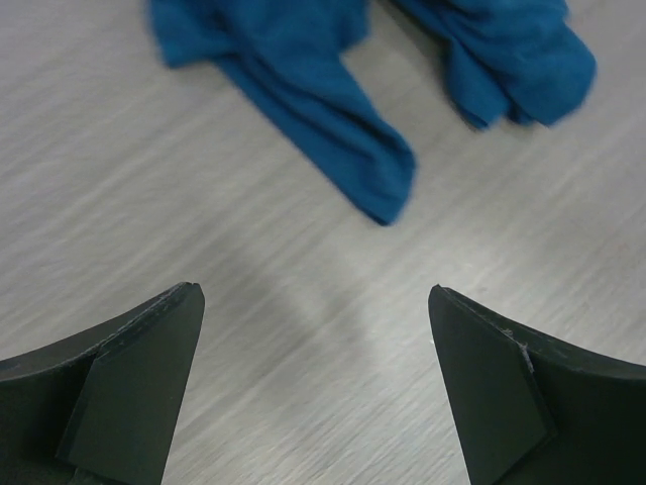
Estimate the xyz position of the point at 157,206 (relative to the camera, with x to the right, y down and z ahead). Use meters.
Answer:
(-0.101, -0.023, 0.241)

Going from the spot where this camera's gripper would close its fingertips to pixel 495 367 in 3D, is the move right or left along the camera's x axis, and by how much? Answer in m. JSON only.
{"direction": "right", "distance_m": 0.045}

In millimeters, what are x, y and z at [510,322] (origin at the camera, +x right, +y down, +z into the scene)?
(49, 20, 103)

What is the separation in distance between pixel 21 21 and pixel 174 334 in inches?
9.93

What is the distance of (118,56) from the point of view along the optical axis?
249 mm

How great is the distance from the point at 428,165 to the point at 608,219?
0.435ft

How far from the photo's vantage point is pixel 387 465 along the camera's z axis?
0.237 m

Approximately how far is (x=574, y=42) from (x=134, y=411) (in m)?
0.289

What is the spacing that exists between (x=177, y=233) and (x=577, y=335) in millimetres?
266

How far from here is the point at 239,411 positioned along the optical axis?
0.232 meters

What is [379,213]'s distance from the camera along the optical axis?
24.5cm

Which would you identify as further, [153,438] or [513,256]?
[513,256]

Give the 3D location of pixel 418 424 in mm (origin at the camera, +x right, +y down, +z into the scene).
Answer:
(58, 110, 242)

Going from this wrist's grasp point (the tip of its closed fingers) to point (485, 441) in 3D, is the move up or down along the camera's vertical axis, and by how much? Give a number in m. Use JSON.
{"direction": "down", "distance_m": 0.032}

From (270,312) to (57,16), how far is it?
23.0 centimetres

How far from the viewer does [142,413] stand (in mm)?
100

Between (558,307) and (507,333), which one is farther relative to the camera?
(558,307)

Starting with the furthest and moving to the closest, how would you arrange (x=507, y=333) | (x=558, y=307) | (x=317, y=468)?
1. (x=558, y=307)
2. (x=317, y=468)
3. (x=507, y=333)

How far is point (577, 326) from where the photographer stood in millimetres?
260

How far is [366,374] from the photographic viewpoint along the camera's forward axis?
0.242 meters

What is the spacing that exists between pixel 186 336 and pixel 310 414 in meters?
0.132

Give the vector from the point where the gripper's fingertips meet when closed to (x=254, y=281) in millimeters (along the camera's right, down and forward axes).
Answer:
(-39, 4, 93)

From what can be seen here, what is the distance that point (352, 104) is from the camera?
0.234m

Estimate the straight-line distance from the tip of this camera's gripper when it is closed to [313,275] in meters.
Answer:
0.097

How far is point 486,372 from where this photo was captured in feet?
0.328

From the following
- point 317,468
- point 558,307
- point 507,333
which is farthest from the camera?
point 558,307

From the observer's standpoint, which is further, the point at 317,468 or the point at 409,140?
the point at 409,140
